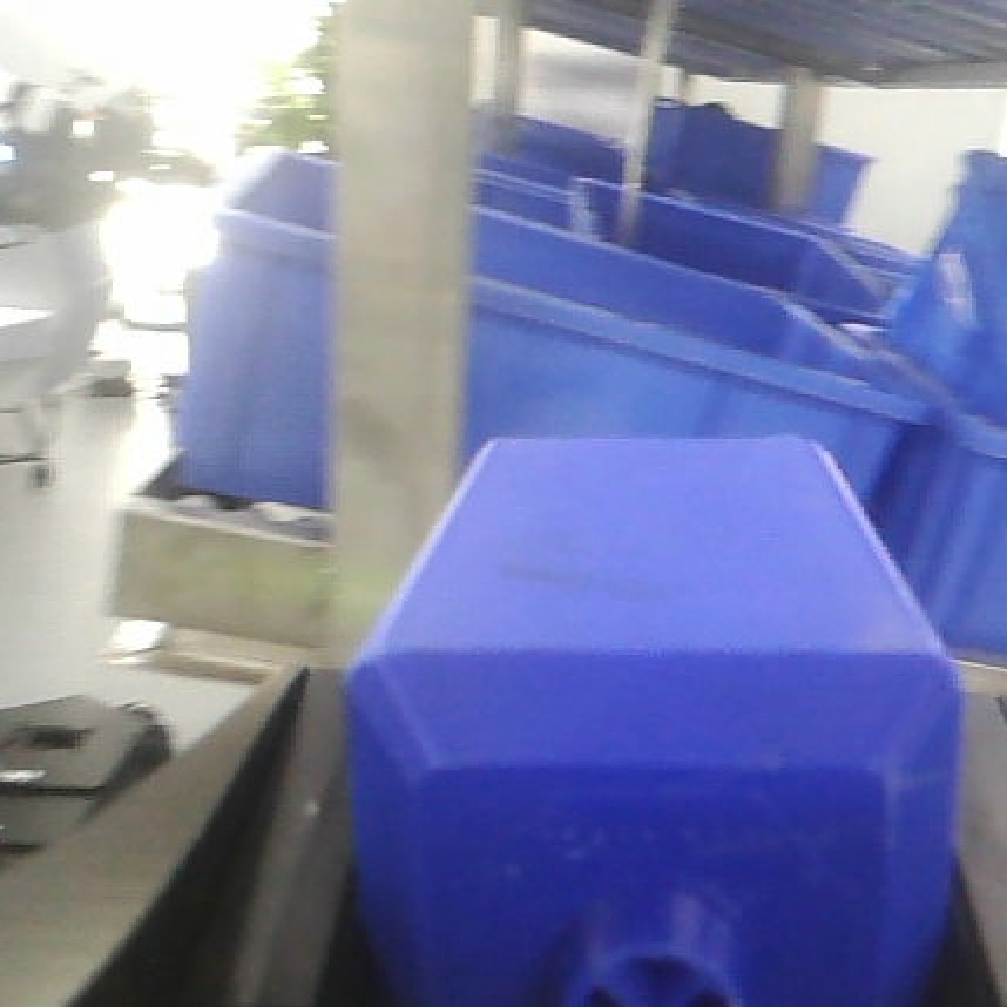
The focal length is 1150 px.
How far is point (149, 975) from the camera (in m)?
0.071
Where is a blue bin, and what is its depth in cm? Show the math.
Position in the image: (656, 785)
Endpoints: (353, 782), (954, 782)
Size in pixels = 954 − 353 = 601 px
Actual size ≈ 4.1 cm
Distance from the camera = focal length × actual size / size in pixels = 1150 × 4.1 / 601 = 7.8 cm
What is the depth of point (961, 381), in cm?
83.7
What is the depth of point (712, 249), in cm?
121.9
